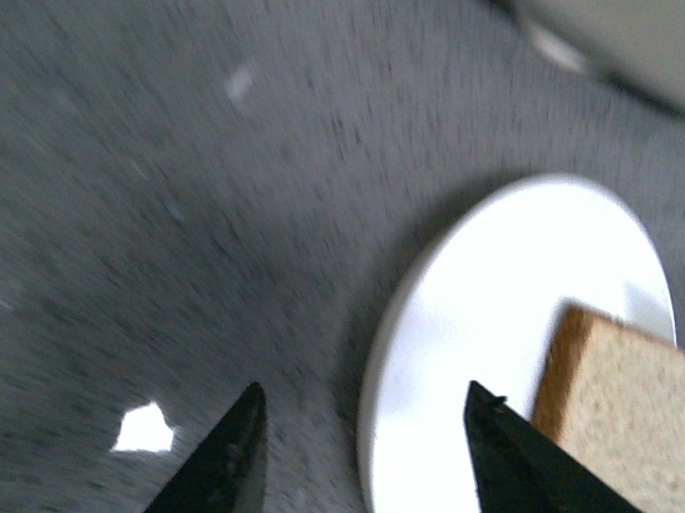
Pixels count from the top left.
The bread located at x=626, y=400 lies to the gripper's right.
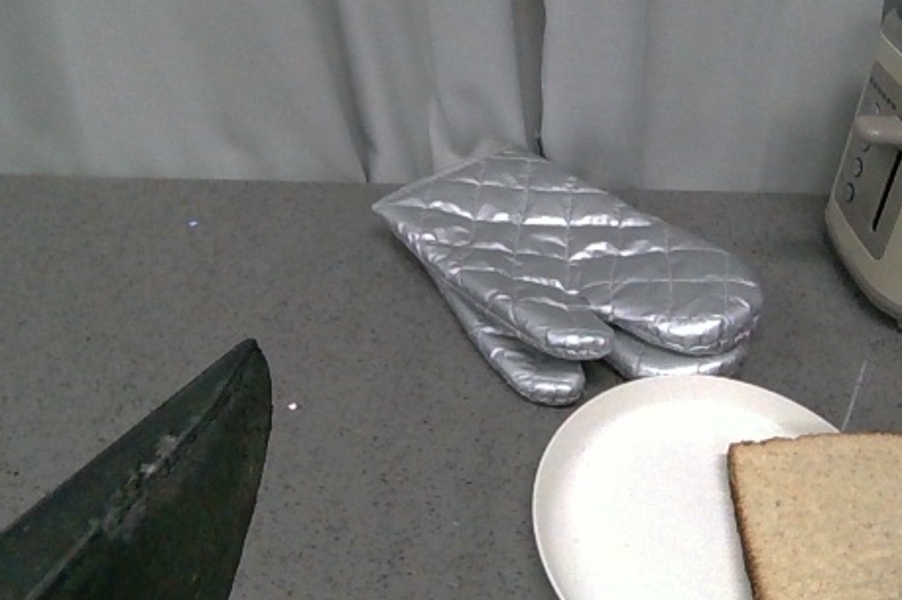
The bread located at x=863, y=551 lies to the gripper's right.
